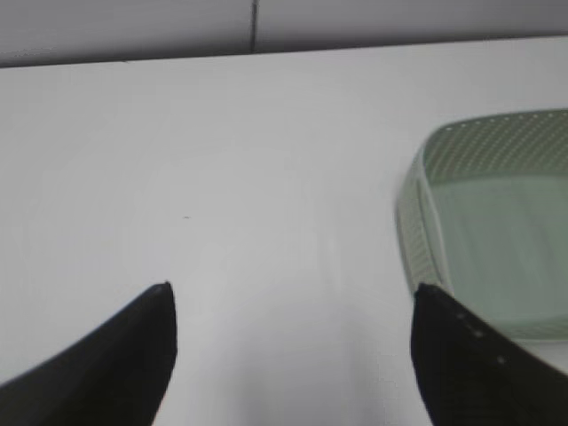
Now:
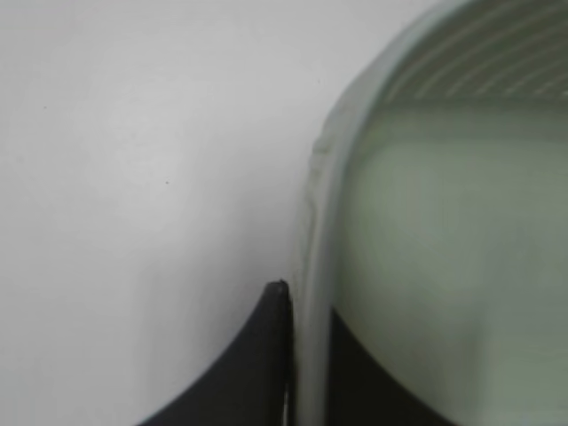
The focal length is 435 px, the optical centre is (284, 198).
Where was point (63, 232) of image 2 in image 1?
out of view
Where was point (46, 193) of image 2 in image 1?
out of view
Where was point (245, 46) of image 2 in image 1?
[371, 328]
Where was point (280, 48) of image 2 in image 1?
[395, 325]
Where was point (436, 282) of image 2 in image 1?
out of view
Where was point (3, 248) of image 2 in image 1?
out of view
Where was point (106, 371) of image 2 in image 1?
out of view
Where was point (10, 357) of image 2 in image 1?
out of view
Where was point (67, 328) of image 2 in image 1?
out of view
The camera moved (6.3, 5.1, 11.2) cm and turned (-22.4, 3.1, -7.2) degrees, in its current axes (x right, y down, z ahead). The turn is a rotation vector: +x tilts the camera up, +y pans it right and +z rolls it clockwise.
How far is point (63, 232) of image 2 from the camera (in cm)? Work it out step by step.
Same point in image 1: out of view, so can't triangulate
Estimated depth ≈ 22.0 cm
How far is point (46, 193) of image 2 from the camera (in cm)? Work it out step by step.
Same point in image 1: out of view, so can't triangulate
Estimated depth ≈ 21.7 cm
